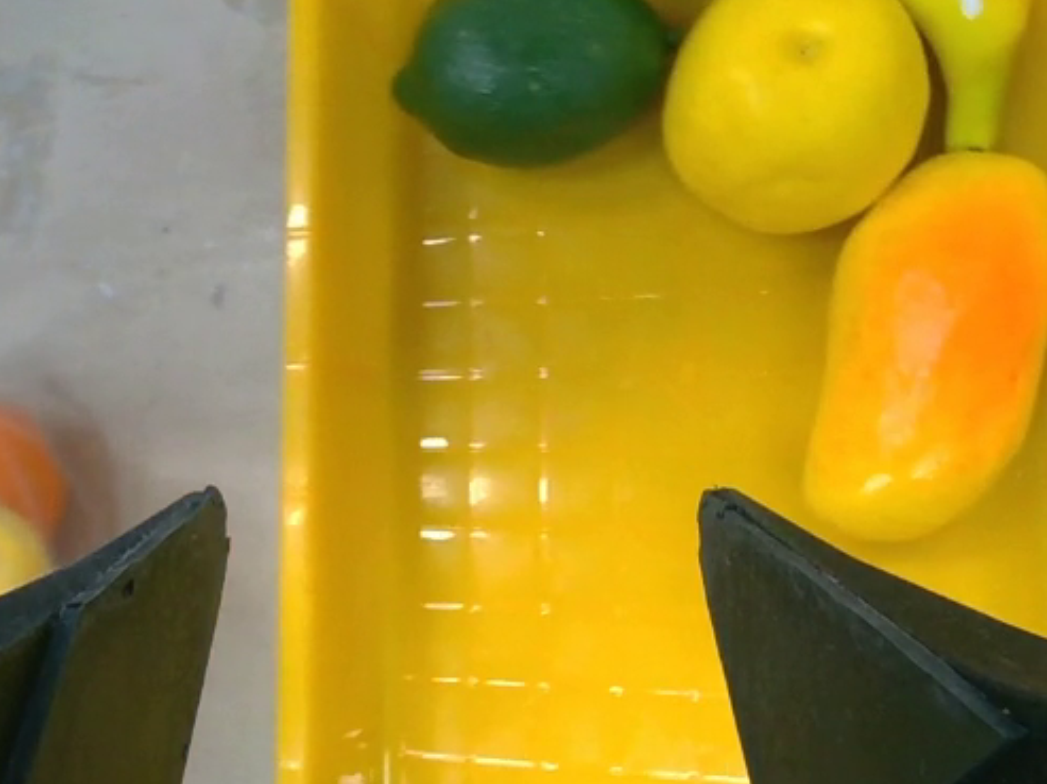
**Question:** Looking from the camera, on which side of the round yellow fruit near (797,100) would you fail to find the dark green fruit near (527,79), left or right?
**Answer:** right

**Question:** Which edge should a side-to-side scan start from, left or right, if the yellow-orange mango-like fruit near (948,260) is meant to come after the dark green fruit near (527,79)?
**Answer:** left

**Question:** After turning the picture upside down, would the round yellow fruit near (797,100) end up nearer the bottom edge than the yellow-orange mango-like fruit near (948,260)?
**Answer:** yes

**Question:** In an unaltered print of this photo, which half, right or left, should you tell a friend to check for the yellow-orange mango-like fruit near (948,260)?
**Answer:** right

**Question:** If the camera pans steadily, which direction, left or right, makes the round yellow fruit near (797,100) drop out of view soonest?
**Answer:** left

